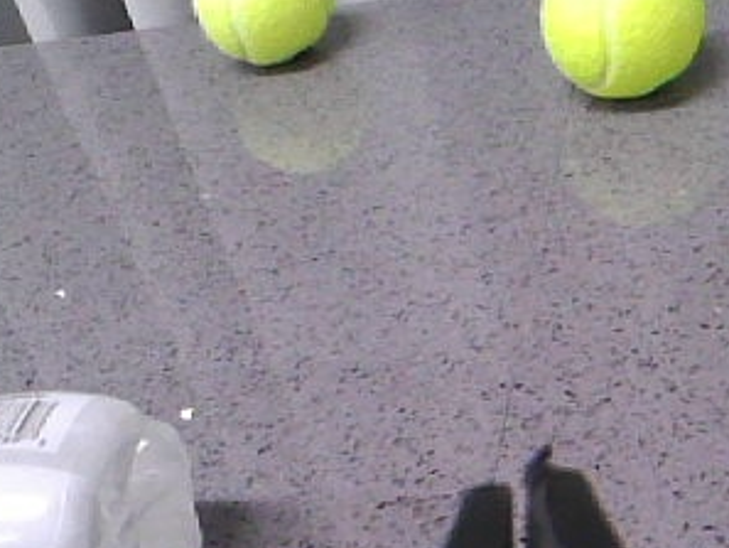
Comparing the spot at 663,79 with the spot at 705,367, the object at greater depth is the spot at 663,79.
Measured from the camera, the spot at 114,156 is 58.3 centimetres away.
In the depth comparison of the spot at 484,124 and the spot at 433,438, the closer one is the spot at 433,438.
